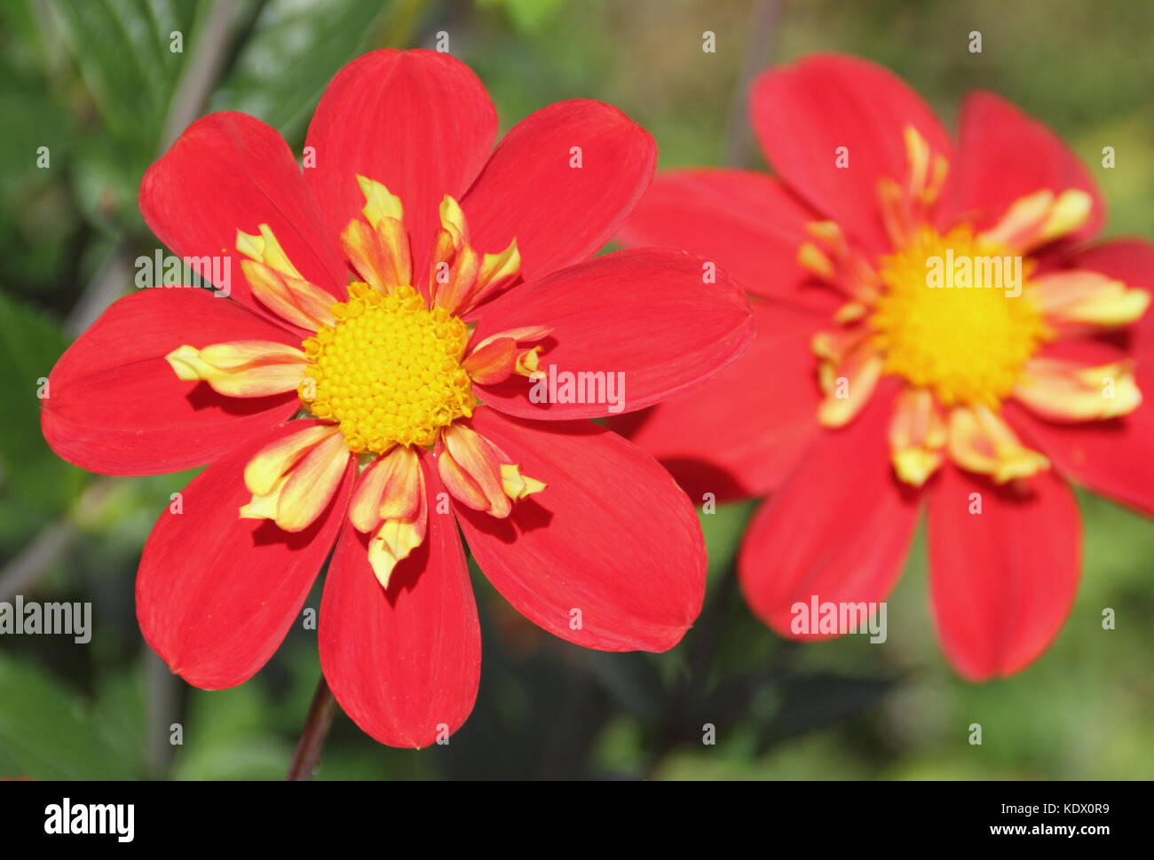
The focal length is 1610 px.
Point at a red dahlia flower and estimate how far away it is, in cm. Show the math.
Pixel: (400, 391)
Endpoints: (227, 686), (545, 108)
Span in the image = sqrt((545 - 227)^2 + (686 - 108)^2) = 660 px
True span: about 7.9 cm
Distance = focal length * true span / span in the image = 1610 * 7.9 / 660 = 19.3 cm
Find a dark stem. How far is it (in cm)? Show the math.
Pixel: (312, 734)
Endpoints: (298, 782), (323, 675)
Span in the image = sqrt((323 - 298)^2 + (782 - 675)^2) = 110 px
True span: about 1.3 cm
Distance = focal length * true span / span in the image = 1610 * 1.3 / 110 = 19.0 cm
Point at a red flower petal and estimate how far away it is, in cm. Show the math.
Pixel: (403, 635)
Endpoints: (400, 745), (423, 457)
Span in the image = sqrt((423 - 400)^2 + (745 - 457)^2) = 289 px
True span: about 3.4 cm
Distance = focal length * true span / span in the image = 1610 * 3.4 / 289 = 18.9 cm
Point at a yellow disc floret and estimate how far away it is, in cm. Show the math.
Pixel: (957, 317)
Endpoints: (906, 245), (1007, 395)
Span in the image = sqrt((1007 - 906)^2 + (395 - 245)^2) = 181 px
True span: about 2.6 cm
Distance = focal length * true span / span in the image = 1610 * 2.6 / 181 = 23.1 cm
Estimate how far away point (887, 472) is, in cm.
23.0
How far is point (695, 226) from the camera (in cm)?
23.1
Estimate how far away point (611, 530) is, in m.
0.19
